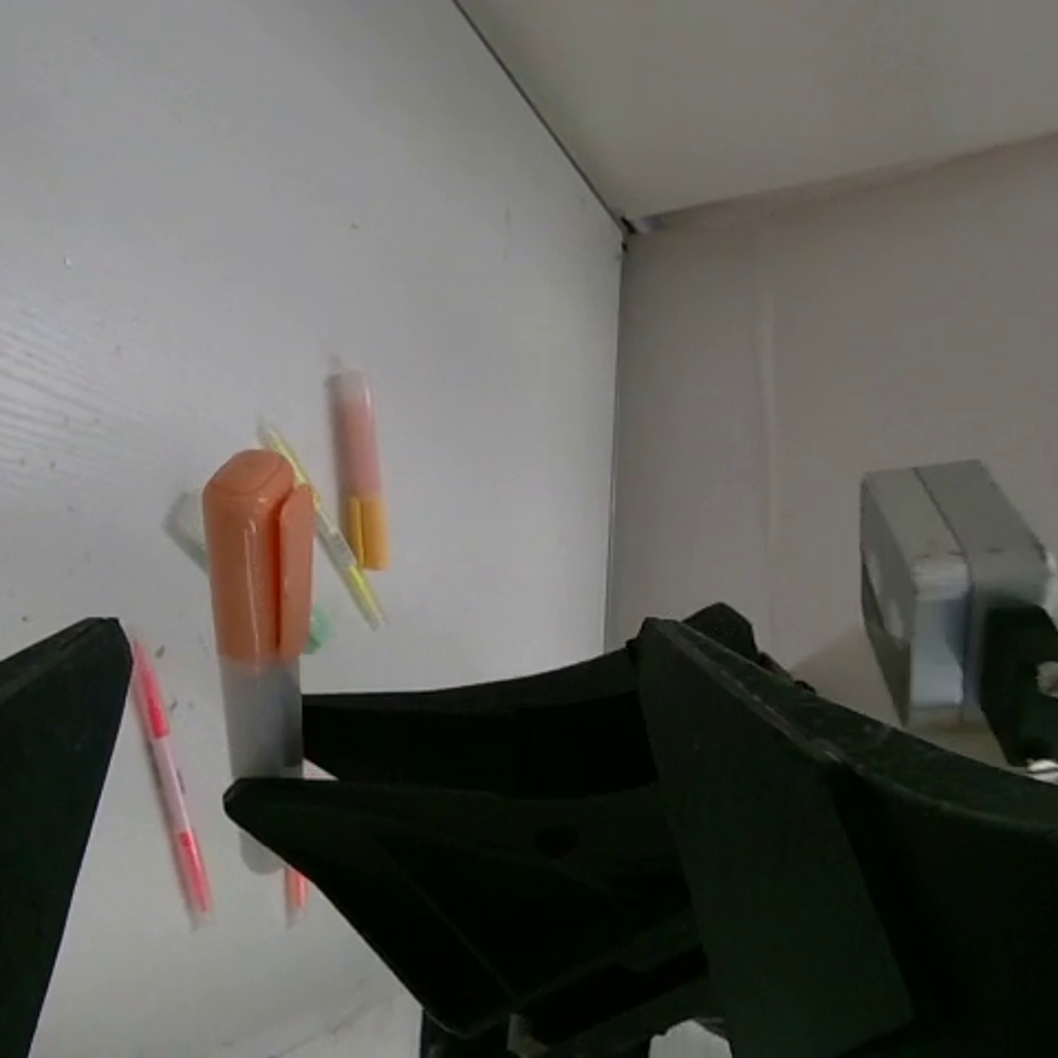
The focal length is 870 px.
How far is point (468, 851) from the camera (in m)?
0.185
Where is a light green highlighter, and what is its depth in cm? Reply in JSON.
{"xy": [184, 523], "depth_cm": 40.7}
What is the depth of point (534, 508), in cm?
73.5
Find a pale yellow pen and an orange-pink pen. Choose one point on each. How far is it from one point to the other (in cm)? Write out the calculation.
Pale yellow pen: pixel (375, 616), depth ~ 53.5 cm
Orange-pink pen: pixel (258, 516), depth ~ 16.2 cm
Offset across the image ~ 5.1 cm
Depth offset = 53.5 - 16.2 = 37.3 cm
Total distance = sqrt(offset across the image**2 + depth offset**2) = sqrt(5.1**2 + 37.3**2) = 37.6 cm
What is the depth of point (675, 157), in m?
0.825
